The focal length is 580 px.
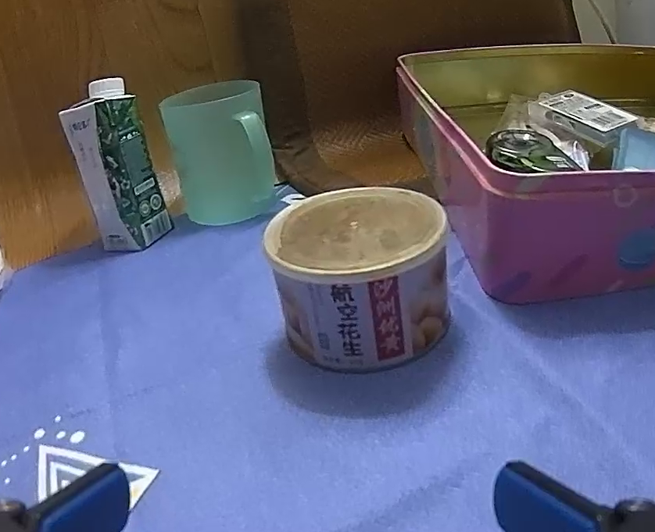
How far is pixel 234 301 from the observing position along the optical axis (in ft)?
1.063

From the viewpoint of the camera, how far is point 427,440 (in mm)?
212

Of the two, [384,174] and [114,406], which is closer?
[114,406]

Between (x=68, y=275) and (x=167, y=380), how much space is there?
18.8 cm

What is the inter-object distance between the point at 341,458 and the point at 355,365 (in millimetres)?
51

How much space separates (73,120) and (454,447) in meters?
0.345

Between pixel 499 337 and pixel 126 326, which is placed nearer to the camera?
pixel 499 337

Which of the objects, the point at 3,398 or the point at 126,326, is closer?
the point at 3,398

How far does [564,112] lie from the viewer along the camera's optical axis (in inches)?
16.96

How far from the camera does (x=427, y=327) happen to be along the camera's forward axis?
252mm

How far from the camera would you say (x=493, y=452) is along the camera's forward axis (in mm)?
199

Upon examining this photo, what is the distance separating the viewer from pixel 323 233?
0.260 m

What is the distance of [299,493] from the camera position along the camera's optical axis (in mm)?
199

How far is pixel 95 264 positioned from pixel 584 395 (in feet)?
1.139

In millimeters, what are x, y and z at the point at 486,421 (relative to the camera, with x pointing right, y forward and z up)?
(62, 214, -60)

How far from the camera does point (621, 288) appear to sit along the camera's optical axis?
0.271 meters

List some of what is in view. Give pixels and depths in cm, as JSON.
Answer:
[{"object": "can", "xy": [359, 276], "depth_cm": 22.9}, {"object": "pink tin", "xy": [642, 233], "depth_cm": 25.4}, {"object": "blue-clothed desk", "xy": [580, 406], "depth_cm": 21.0}]

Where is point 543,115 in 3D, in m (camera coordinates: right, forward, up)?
(0.179, 0.447, 0.129)
